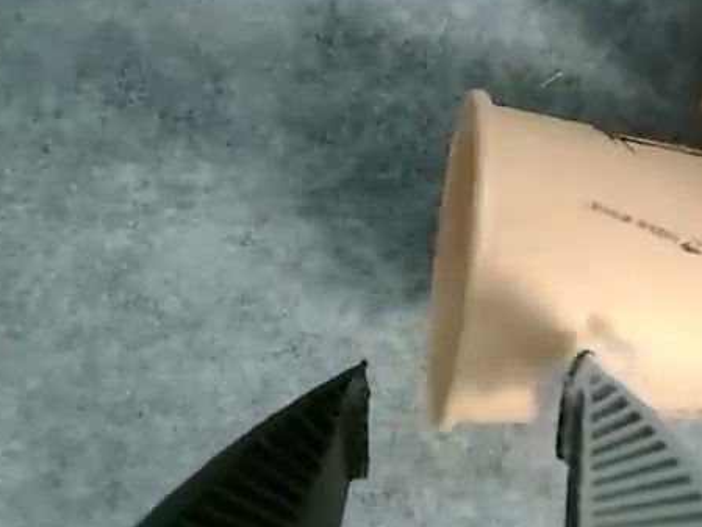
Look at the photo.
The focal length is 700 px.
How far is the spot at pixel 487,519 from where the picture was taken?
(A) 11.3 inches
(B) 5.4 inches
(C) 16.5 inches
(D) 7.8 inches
D
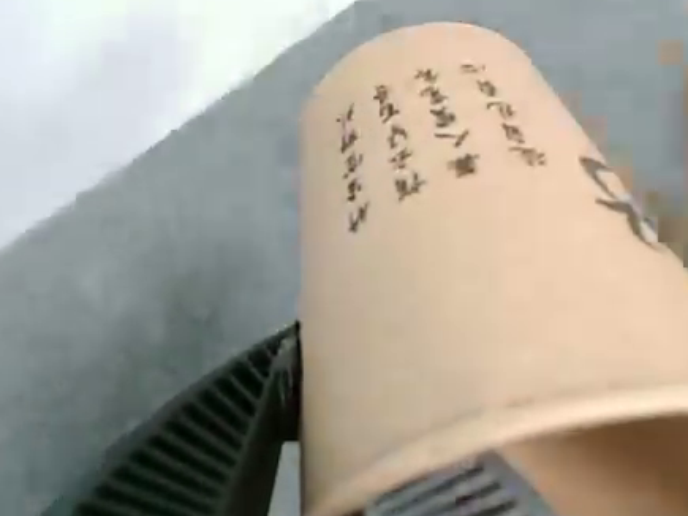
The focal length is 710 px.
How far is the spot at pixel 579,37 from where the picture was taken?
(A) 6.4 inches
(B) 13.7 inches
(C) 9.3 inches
B
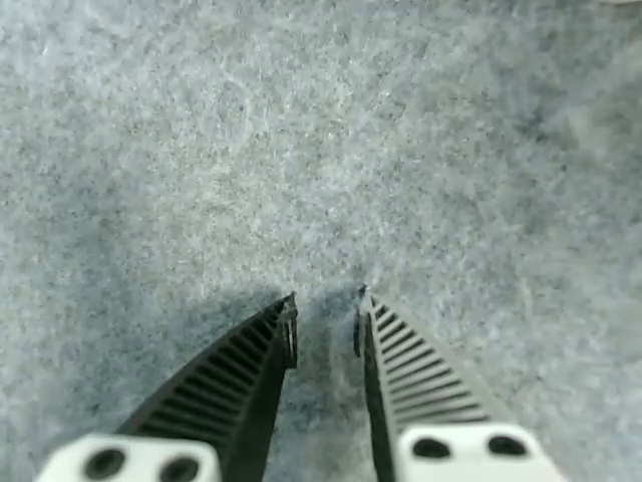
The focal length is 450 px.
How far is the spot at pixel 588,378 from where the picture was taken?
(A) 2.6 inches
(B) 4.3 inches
B
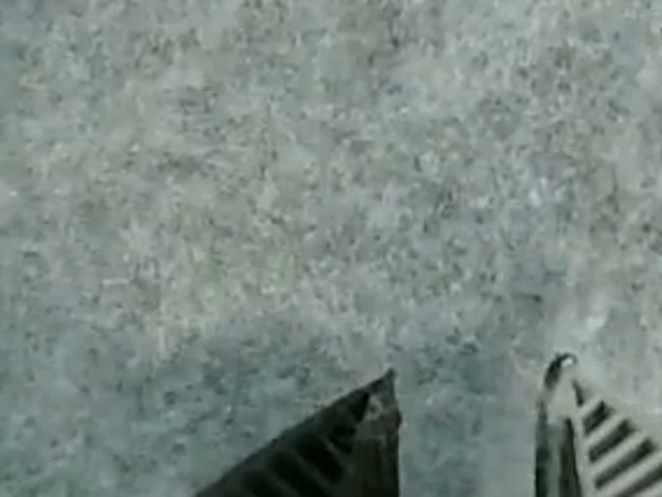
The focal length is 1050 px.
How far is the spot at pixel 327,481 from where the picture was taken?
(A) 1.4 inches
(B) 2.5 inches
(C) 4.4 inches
C
